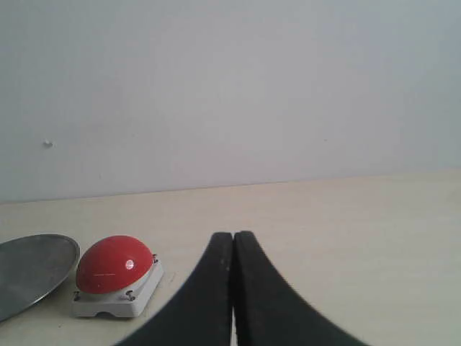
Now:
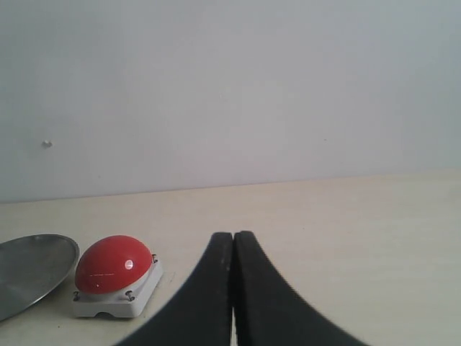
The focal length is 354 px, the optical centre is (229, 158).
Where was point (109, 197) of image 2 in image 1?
[109, 197]
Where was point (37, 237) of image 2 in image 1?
[37, 237]
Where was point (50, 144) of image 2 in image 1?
[50, 144]
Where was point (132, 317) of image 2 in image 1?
[132, 317]
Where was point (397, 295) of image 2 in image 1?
[397, 295]
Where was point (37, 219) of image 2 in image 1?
[38, 219]
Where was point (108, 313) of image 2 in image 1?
[109, 312]
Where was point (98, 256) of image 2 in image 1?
[98, 256]
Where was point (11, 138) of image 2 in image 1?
[12, 138]
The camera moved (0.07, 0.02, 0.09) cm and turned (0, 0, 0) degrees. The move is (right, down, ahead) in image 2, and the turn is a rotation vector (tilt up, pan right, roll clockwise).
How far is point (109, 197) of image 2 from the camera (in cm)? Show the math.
Same point in image 1: (109, 197)
Lens distortion: small
Corrected for the turn = (109, 197) rotated by (0, 0, 0) degrees = (109, 197)
Disparity in x = 109 - 109 = 0 px, too small to triangulate
Depth by eye ≈ 73.6 cm
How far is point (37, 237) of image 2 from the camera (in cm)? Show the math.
Same point in image 1: (37, 237)
Lens distortion: small
Corrected for the turn = (37, 237) rotated by (0, 0, 0) degrees = (37, 237)
Disparity in x = 37 - 37 = 0 px, too small to triangulate
Depth by eye ≈ 57.8 cm
